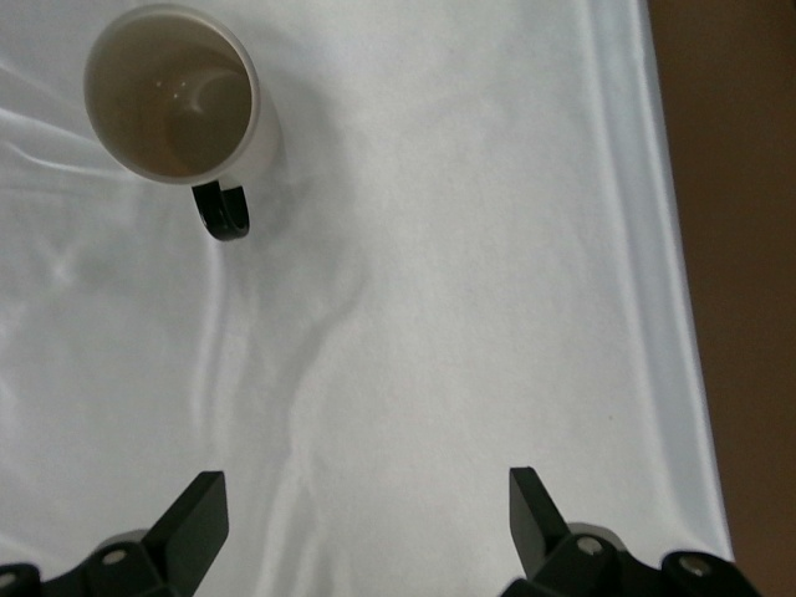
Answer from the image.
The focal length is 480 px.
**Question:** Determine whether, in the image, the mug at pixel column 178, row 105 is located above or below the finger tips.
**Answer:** above

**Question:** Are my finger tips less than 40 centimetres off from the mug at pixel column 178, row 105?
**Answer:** yes

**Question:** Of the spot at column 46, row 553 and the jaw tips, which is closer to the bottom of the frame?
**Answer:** the spot at column 46, row 553

